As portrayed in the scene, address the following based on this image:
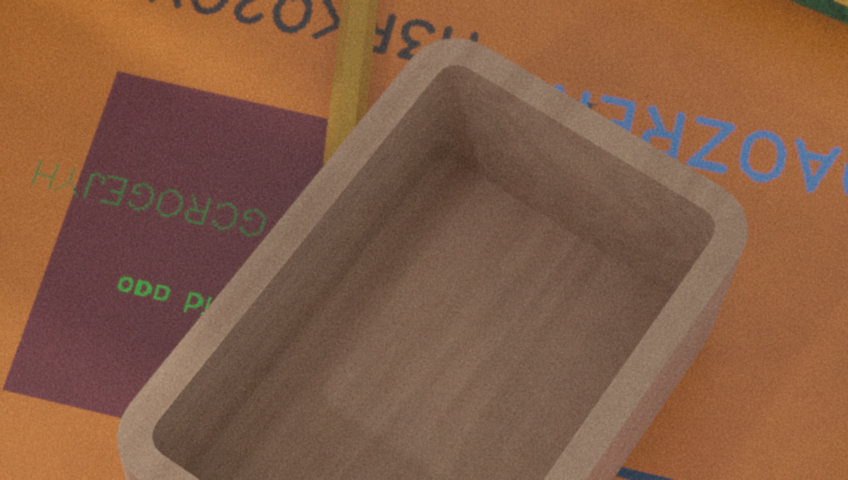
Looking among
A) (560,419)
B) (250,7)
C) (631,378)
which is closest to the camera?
(631,378)

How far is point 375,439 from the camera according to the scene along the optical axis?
0.445m

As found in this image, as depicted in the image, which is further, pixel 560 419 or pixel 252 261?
pixel 560 419

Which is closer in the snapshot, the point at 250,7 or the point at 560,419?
the point at 560,419

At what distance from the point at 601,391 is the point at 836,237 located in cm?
7.0

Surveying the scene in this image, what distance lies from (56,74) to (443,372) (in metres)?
0.119

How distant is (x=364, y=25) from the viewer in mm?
486

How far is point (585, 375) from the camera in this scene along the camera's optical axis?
17.85 inches

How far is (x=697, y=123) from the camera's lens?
487 mm

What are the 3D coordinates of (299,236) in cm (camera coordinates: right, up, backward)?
(-2.5, 0.1, -41.9)

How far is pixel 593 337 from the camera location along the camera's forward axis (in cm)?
45.8

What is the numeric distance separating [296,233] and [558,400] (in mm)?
73

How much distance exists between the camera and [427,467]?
17.41 inches

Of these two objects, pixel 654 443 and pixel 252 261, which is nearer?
pixel 252 261

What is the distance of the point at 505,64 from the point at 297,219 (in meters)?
0.058

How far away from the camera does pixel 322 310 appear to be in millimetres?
458

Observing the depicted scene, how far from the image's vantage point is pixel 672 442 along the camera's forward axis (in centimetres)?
45.0

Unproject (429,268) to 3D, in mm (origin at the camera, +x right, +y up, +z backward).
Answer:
(1, -6, -464)

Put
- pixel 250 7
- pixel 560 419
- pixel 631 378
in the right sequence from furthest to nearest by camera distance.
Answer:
pixel 250 7
pixel 560 419
pixel 631 378

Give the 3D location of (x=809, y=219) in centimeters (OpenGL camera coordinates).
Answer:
(9.0, 0.5, -47.7)

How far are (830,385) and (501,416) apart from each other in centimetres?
7.5

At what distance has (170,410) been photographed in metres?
0.403

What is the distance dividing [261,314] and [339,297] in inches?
1.60
